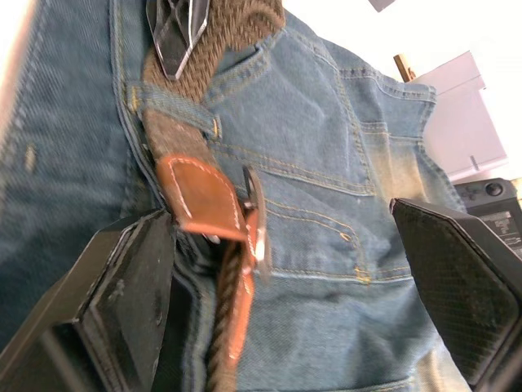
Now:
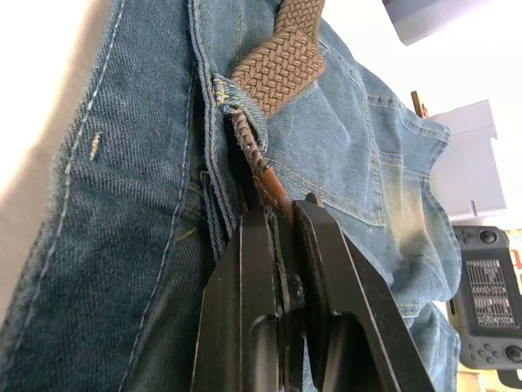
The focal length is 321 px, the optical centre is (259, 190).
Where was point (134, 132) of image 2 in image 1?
[68, 141]
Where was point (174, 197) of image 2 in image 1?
[120, 194]
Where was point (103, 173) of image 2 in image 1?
[39, 183]
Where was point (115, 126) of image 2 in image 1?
[47, 138]
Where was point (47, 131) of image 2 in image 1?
out of view
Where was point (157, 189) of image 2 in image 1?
[100, 189]
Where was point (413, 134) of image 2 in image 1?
[397, 99]
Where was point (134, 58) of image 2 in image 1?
[61, 73]
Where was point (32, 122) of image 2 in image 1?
out of view
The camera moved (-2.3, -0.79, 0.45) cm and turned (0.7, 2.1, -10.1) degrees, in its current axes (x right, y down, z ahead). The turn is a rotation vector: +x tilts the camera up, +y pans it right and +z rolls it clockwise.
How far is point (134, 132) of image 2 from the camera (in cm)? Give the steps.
Match in image 1: (68, 141)
Lens distortion: small
With the camera's turn undone = (68, 141) rotated by (-0.7, -2.1, 10.1) degrees = (64, 110)
Shift in x = 64 - 134 = -70 px
Pixels from centre = 64 - 259 = -195 px
Depth = (focal length · move right - pixels from centre · move ahead) / shift = (321 · (-2.3) - (-195) · 0.45) / (-70) = (-738.3 - (-87.75)) / (-70) = -650.55 / (-70) = 9.3 cm
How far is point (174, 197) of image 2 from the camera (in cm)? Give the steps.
Match in image 1: (120, 194)
Lens distortion: small
With the camera's turn undone = (120, 194) rotated by (-0.7, -2.1, 10.1) degrees = (107, 172)
Shift in x = 107 - 174 = -67 px
Pixels from centre = 107 - 259 = -152 px
Depth = (focal length · move right - pixels from centre · move ahead) / shift = (321 · (-2.3) - (-152) · 0.45) / (-67) = (-738.3 - (-68.4)) / (-67) = -669.9 / (-67) = 10.0 cm
